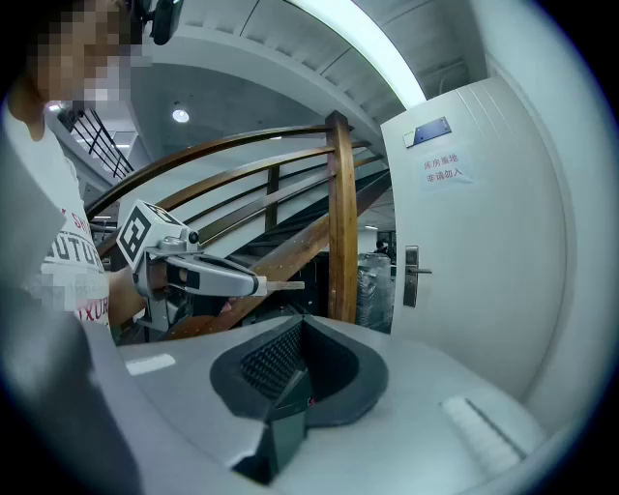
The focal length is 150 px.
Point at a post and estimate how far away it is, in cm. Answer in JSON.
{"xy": [342, 194], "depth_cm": 101.1}
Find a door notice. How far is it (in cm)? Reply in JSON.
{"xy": [432, 174], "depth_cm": 60.2}
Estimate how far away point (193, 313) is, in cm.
16.2
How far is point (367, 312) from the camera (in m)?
1.411
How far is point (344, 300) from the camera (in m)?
0.993
